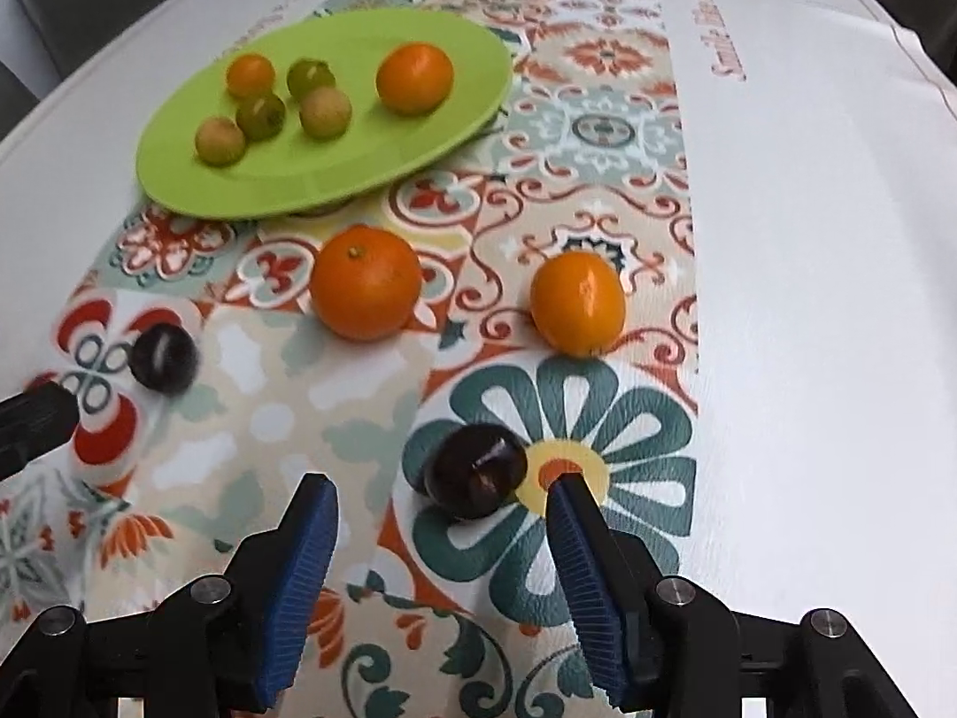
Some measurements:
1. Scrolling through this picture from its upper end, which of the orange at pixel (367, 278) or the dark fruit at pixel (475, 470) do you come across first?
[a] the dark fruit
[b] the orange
b
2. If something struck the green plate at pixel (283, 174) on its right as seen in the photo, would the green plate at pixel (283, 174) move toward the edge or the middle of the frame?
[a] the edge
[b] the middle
a
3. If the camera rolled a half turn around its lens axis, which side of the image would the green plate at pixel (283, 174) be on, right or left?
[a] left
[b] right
b
